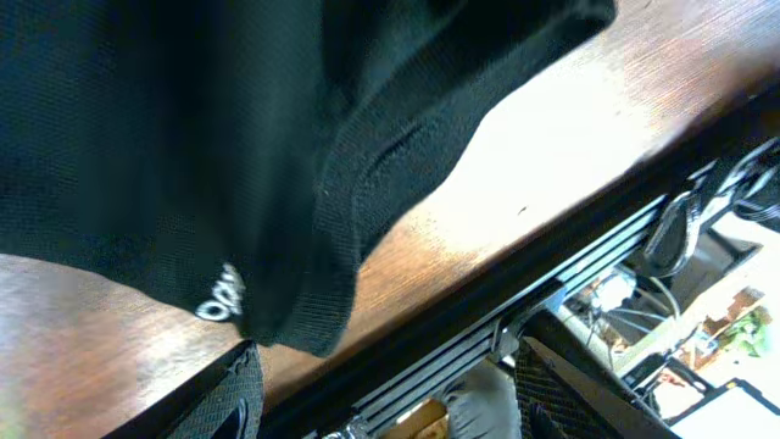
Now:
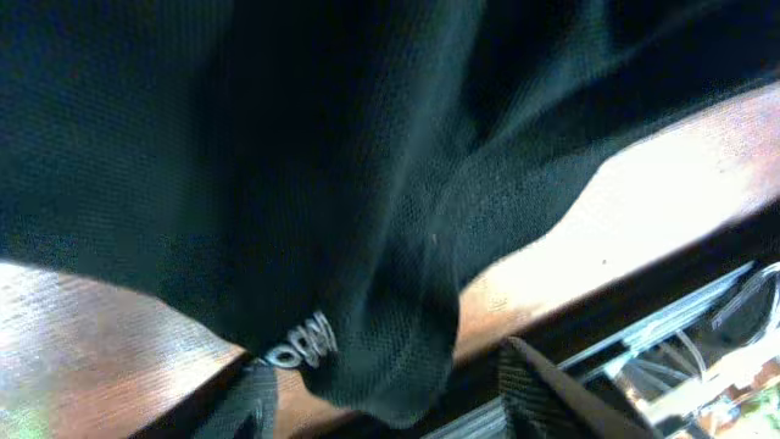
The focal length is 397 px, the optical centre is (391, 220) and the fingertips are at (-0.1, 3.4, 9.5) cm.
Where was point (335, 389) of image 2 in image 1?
[253, 326]
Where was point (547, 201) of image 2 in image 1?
[436, 153]
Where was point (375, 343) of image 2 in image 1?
[277, 282]
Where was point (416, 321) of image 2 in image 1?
[311, 260]
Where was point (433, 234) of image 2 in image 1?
[324, 191]
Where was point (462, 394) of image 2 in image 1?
[409, 347]
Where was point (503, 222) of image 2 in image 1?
[400, 175]
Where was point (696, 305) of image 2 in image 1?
[626, 238]
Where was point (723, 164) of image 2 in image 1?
[617, 106]
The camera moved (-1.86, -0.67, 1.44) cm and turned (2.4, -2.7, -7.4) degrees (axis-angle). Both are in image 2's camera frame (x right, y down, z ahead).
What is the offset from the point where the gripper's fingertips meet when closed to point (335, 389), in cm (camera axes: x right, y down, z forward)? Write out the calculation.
Match in image 1: (253, 326)
Lens distortion: small
With the camera's turn undone = (253, 326) rotated by (-2.4, 2.7, 7.4) degrees = (259, 325)
Shift in x = 259 - 335 = -76 px
Pixels from centre = 259 - 391 = -132 px
Depth = (focal length * move right - pixels from centre * move ahead) / shift = (397 * (-1.86) - (-132) * 1.44) / (-76) = (-738.42 - (-190.08)) / (-76) = -548.34 / (-76) = 7.2 cm
Right of the camera = (x - centre x) * depth / focal length = (335 - 391) * 7.2 / 397 = -1.0 cm
Down from the camera = (y - centre y) * depth / focal length = (389 - 220) * 7.2 / 397 = 3.1 cm
Offset = (right, down, depth) - fingertips = (-1.0, 3.1, 7.2) - (-0.1, 3.4, 9.5) = (-0.9, -0.3, -2.3) cm
Between the fingers? maybe
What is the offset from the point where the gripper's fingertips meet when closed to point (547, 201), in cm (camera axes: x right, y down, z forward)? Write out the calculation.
Match in image 1: (436, 153)
Lens distortion: small
With the camera's turn undone = (436, 153) rotated by (-2.4, 2.7, 7.4) degrees = (462, 177)
Shift in x = 462 - 547 = -85 px
Pixels from centre = 462 - 391 = 71 px
Depth = (focal length * move right - pixels from centre * move ahead) / shift = (397 * (-1.86) - 71 * 1.44) / (-85) = (-738.42 - 102.24) / (-85) = -840.66 / (-85) = 9.9 cm
Right of the camera = (x - centre x) * depth / focal length = (547 - 391) * 9.9 / 397 = 3.9 cm
Down from the camera = (y - centre y) * depth / focal length = (201 - 220) * 9.9 / 397 = -0.5 cm
Offset = (right, down, depth) - fingertips = (3.9, -0.5, 9.9) - (-0.1, 3.4, 9.5) = (4.0, -3.9, 0.4) cm
Between the fingers? no
